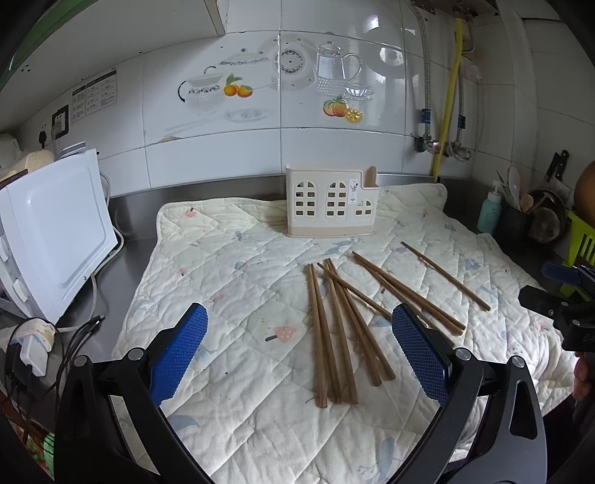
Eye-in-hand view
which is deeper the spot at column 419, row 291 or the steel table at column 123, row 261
That's the steel table at column 123, row 261.
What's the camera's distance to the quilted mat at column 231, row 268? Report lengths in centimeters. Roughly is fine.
The camera is 37 centimeters from the quilted mat at column 231, row 268.
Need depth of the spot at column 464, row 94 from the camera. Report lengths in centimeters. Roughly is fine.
47 centimeters.
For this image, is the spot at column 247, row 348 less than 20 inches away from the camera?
yep
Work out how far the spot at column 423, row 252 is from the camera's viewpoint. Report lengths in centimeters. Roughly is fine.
It's roughly 42 centimeters from the lens.
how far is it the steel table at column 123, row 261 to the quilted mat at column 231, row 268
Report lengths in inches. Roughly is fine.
Best guess: 12 inches.
